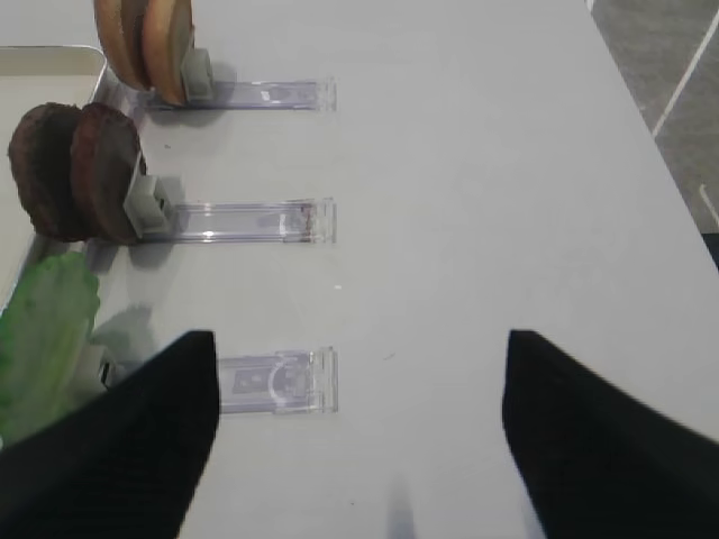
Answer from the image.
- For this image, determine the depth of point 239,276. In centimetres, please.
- Approximately 38cm.
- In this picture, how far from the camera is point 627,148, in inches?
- Roughly 18in.
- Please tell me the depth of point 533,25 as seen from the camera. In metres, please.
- Roughly 0.56m from the viewpoint.
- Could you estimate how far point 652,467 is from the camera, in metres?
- I'd say 0.07m.
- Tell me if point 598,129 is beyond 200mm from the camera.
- Yes.
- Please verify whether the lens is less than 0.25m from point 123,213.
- No.
